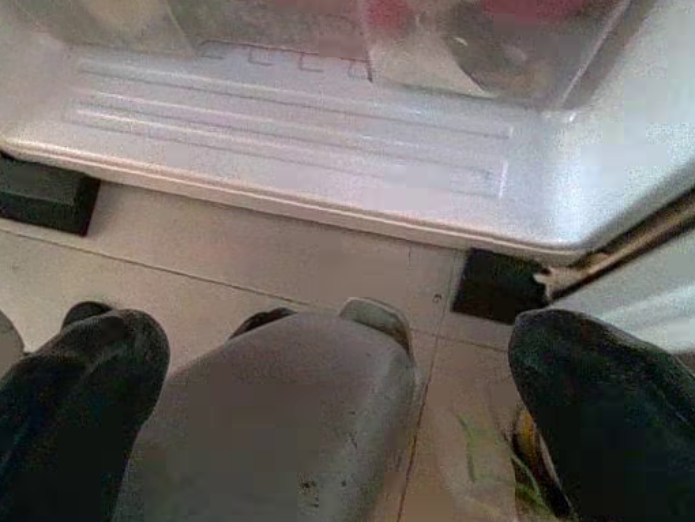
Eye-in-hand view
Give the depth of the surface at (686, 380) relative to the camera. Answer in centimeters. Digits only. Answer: 7
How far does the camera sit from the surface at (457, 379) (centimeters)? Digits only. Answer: 59
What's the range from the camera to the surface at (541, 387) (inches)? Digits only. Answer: 4
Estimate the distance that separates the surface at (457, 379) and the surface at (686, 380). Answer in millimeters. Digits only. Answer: 534
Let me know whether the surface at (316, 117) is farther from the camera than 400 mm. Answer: Yes
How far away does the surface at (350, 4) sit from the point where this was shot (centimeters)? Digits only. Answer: 45
